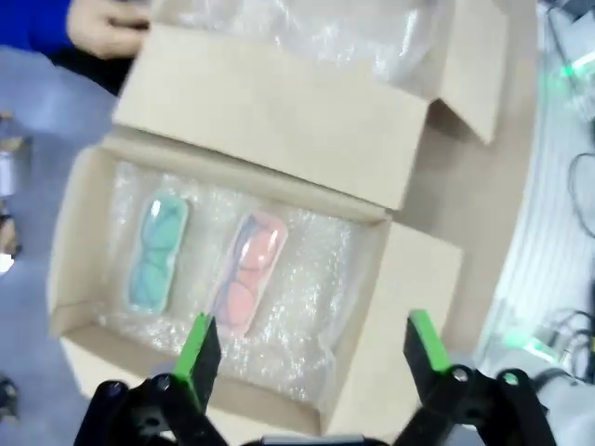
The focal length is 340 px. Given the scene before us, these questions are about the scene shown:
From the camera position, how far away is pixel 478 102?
359 millimetres

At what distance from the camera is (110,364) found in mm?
345

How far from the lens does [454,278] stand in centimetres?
35.2

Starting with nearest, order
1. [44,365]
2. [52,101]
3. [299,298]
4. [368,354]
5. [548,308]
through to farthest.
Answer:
[368,354], [299,298], [548,308], [44,365], [52,101]

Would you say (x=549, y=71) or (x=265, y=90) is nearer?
(x=265, y=90)

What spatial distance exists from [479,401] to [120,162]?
1.628ft

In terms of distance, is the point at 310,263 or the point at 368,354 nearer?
the point at 368,354

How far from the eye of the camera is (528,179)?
57.4 cm

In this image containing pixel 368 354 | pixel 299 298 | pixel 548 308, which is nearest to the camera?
pixel 368 354

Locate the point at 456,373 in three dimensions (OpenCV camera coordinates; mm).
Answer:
(57, 53, 104)

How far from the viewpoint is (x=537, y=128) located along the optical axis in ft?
1.903

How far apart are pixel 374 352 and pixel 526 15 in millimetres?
650

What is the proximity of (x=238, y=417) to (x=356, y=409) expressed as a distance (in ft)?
0.444

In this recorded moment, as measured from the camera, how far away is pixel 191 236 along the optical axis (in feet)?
1.419

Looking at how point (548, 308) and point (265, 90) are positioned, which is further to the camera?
point (548, 308)

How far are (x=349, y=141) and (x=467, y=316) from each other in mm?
288

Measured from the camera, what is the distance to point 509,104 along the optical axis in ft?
1.401

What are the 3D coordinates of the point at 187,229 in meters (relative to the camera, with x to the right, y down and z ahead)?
(-0.146, 0.001, 0.433)

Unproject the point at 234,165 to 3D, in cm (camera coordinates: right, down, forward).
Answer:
(-7.0, -7.0, 36.8)

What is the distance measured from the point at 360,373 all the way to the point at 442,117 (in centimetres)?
35.6

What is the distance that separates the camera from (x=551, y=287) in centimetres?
54.7

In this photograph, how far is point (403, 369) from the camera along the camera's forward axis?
0.336 m
